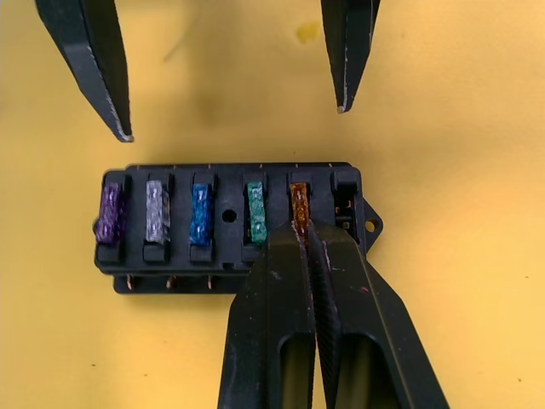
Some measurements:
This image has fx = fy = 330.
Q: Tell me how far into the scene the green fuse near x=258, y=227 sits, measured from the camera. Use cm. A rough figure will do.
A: The depth of the green fuse near x=258, y=227 is 11 cm.
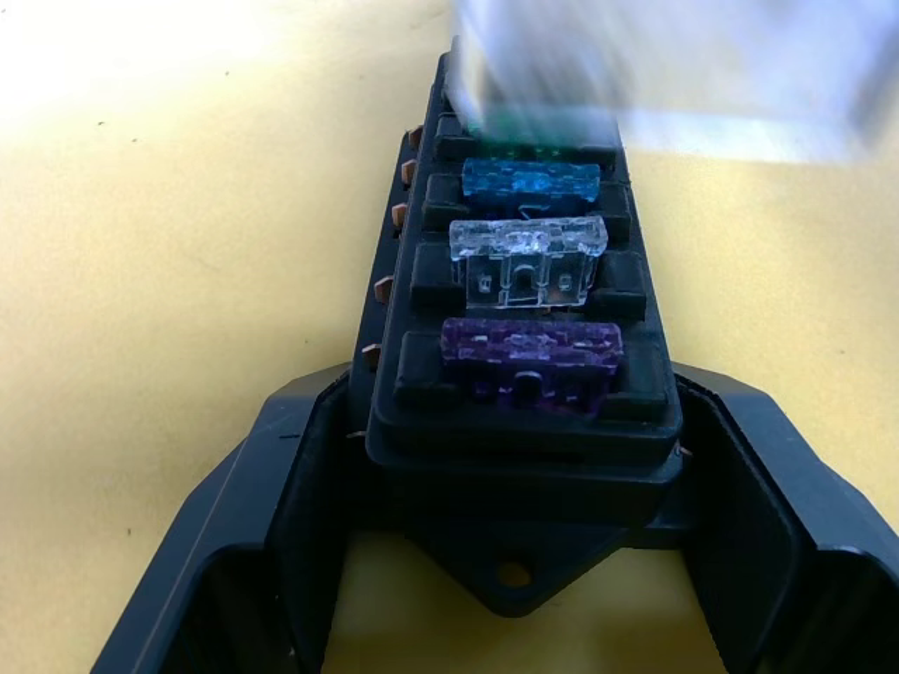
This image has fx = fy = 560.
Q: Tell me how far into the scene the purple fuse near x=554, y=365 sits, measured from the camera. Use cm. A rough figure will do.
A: The depth of the purple fuse near x=554, y=365 is 6 cm.
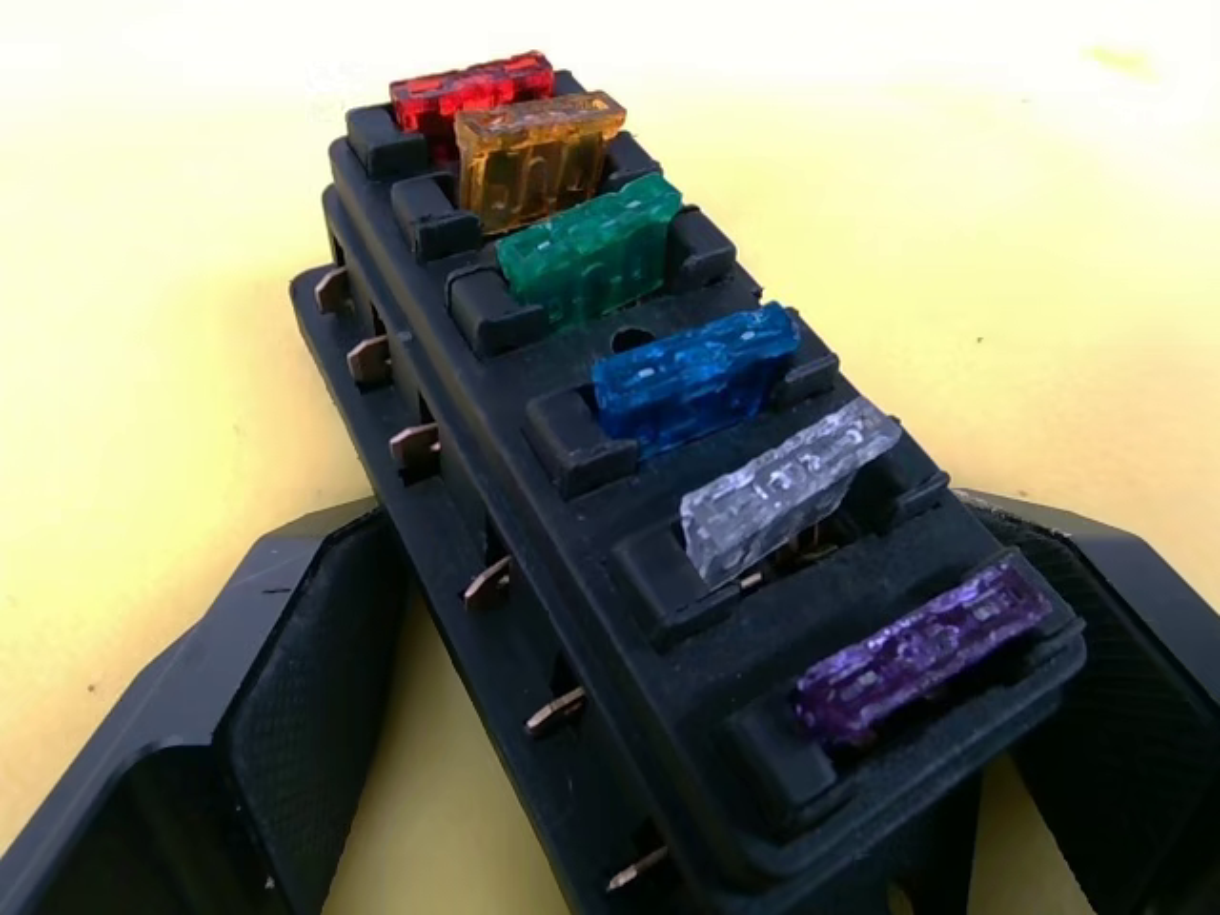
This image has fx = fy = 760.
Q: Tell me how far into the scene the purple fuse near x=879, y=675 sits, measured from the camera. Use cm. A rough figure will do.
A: The depth of the purple fuse near x=879, y=675 is 6 cm.
